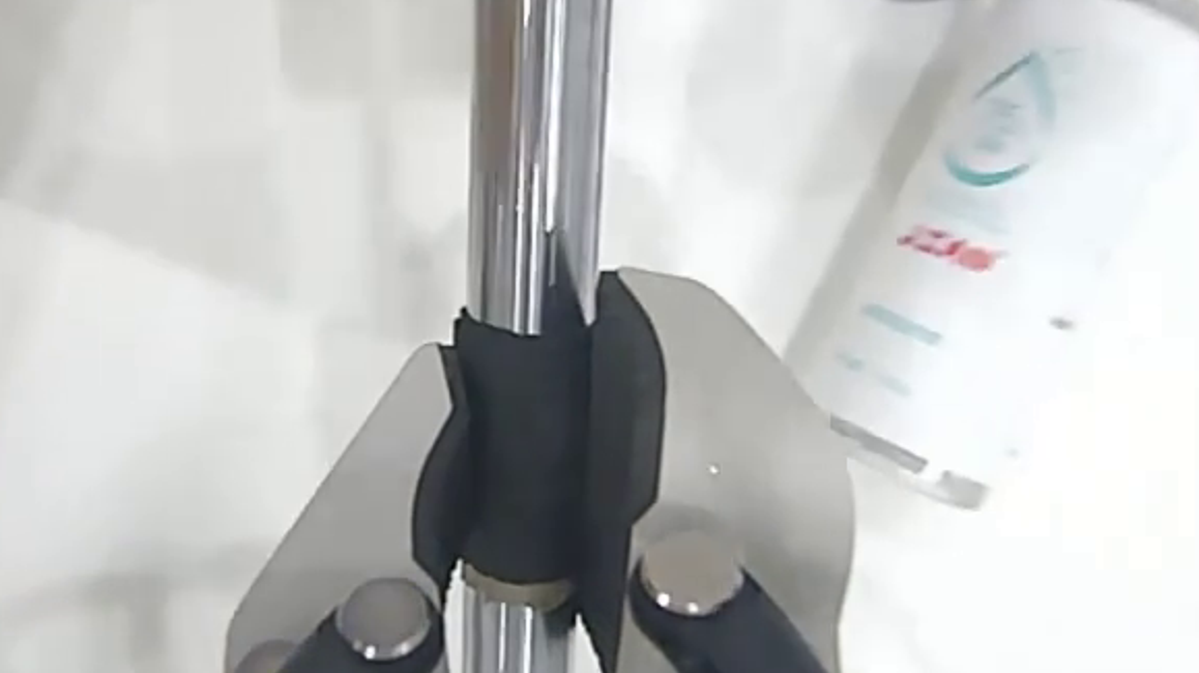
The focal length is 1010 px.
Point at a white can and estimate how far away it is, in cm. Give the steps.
Location: (1090, 65)
Endpoints: (915, 163), (1104, 262)
Size in the image = √((1104 − 915)² + (262 − 163)²) = 213 px
Physical size ≈ 3.6 cm
Distance = focal length × physical size / size in the image = 1010 × 3.6 / 213 = 17.1 cm
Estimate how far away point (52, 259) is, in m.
0.214
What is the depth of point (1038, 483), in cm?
21.6
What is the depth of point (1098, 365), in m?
0.212
